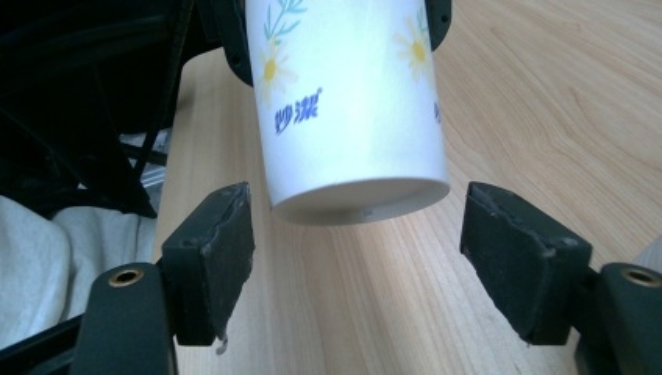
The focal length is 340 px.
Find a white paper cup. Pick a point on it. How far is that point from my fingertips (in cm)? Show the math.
Where the fingertips would meet: at (357, 207), depth: about 11.2 cm
White paper cup: at (341, 53), depth: about 8.5 cm
Forward = object depth - fingertip depth = 8.5 - 11.2 = -2.7 cm
Right of the fingertips: about -0.6 cm
Down from the fingertips: about -4.0 cm
Straight-line distance = sqrt(forward^2 + right^2 + down^2) = sqrt((-2.7)^2 + (-0.6)^2 + (-4.0)^2) = 4.9 cm
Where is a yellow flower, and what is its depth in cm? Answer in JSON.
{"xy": [277, 75], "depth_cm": 9.1}
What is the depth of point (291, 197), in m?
0.087
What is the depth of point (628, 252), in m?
0.182
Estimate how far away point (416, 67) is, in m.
0.090
